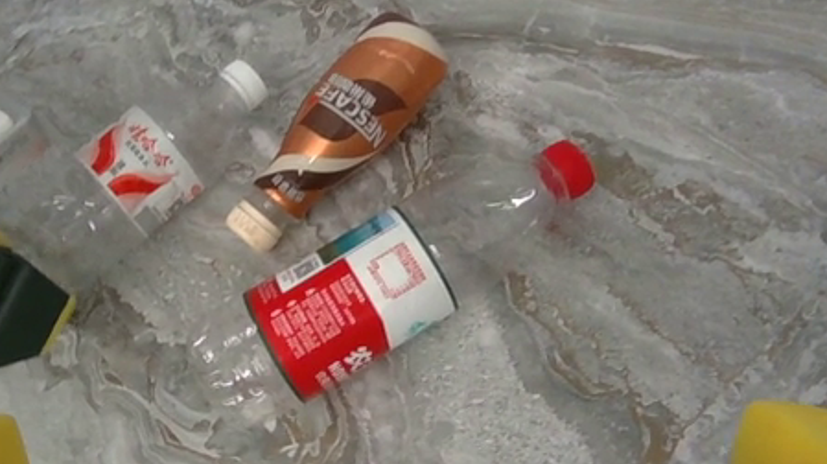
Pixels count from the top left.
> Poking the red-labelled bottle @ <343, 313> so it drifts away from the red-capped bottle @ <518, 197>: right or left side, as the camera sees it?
right
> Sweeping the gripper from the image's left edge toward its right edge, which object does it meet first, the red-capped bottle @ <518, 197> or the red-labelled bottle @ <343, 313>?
the red-labelled bottle
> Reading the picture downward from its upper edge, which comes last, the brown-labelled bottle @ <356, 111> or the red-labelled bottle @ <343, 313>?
the red-labelled bottle
